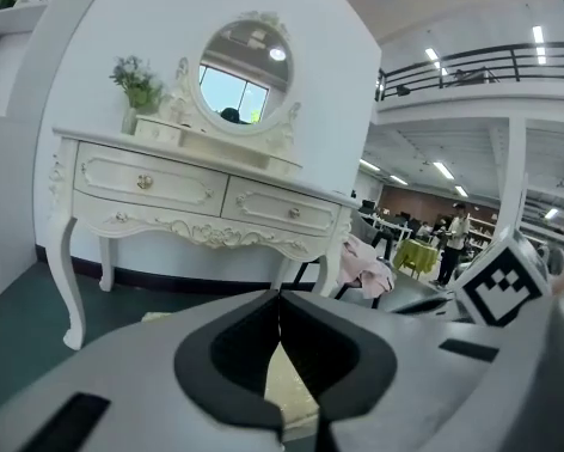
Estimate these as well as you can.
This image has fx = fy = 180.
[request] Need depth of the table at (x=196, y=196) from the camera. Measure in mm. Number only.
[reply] 438
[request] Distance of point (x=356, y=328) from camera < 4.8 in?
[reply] Yes
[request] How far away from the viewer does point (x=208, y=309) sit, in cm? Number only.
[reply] 9
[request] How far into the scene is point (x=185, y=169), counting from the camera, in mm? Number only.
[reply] 401
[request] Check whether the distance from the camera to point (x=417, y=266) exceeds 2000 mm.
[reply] Yes
